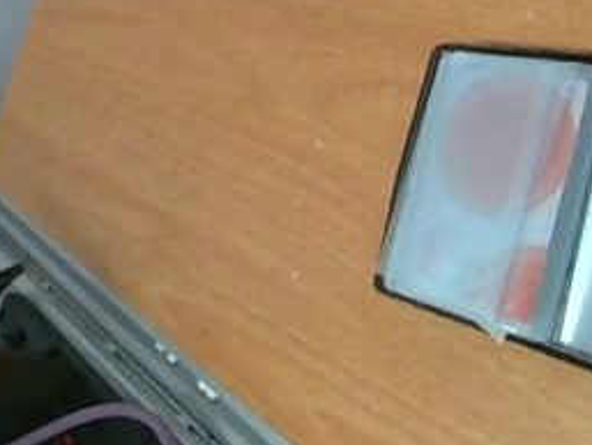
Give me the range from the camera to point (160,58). Approximately 536 mm.
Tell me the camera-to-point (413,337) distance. 369 mm or so.
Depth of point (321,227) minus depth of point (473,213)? The gap is 78 mm.
